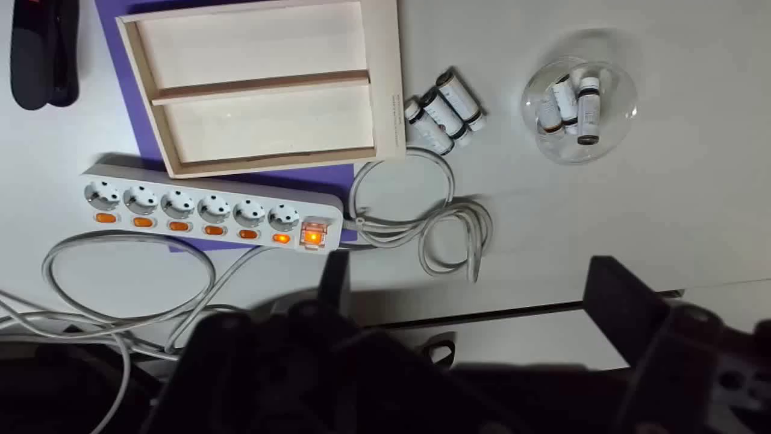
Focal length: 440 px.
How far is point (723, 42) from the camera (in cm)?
55.1
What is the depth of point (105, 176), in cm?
51.7
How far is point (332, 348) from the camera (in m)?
0.10
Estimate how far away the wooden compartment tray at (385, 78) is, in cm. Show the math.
Physical span ≈ 28.6 cm
Edges: (143, 97), (401, 74)
Span in pixels = √((401 − 143)² + (97 − 74)²) = 259 px
Distance from the camera = focal length × physical span / span in pixels = 440 × 28.6 / 259 = 48.6 cm
